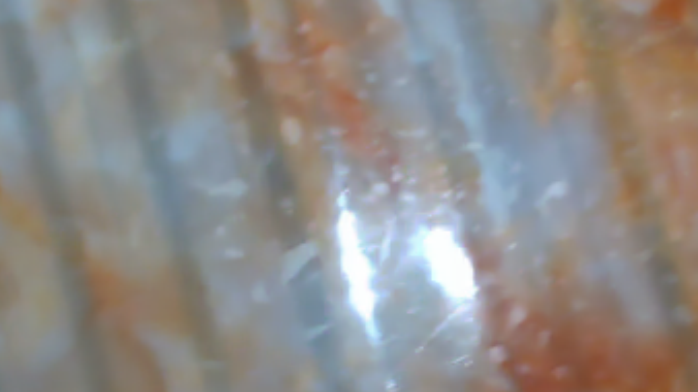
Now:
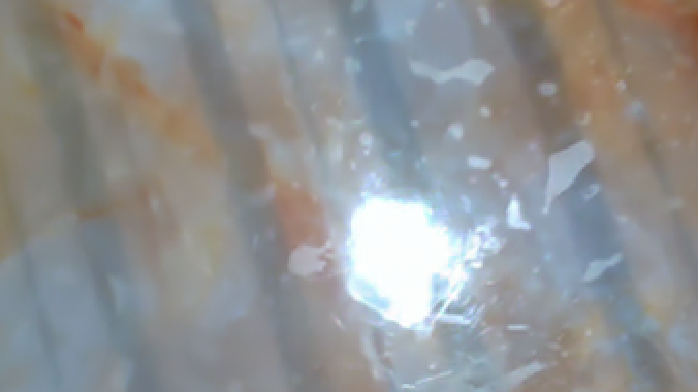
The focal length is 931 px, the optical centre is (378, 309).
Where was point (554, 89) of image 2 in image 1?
[291, 204]
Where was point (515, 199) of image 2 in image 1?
[259, 280]
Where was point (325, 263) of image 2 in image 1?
[121, 320]
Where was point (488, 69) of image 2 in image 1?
[244, 186]
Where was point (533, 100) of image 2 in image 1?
[276, 210]
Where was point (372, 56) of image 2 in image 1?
[163, 174]
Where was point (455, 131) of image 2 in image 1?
[220, 230]
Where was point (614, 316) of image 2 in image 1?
[322, 367]
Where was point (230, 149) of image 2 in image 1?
[59, 237]
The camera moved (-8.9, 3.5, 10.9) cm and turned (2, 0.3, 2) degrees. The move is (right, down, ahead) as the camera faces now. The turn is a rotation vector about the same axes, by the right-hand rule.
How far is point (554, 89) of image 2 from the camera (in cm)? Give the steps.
Same point in image 1: (291, 204)
Lens distortion: small
Corrected for the turn = (291, 204) rotated by (-2, -0.3, -2) degrees = (283, 240)
Shift in x = 283 - 554 = -271 px
Pixels from centre = 283 - 378 = -95 px
Depth = (focal length * move right - pixels from centre * move ahead) / shift = (931 * (-8.9) - (-95) * 10.9) / (-271) = (-8285.9 - (-1035.5)) / (-271) = -7250.4 / (-271) = 26.8 cm
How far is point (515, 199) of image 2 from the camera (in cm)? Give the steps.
Same point in image 1: (259, 280)
Lens distortion: small
Corrected for the turn = (259, 280) rotated by (-2, -0.3, -2) degrees = (254, 317)
Shift in x = 254 - 515 = -261 px
Pixels from centre = 254 - 378 = -124 px
Depth = (focal length * move right - pixels from centre * move ahead) / shift = (931 * (-8.9) - (-124) * 10.9) / (-261) = (-8285.9 - (-1351.6)) / (-261) = -6934.3 / (-261) = 26.6 cm
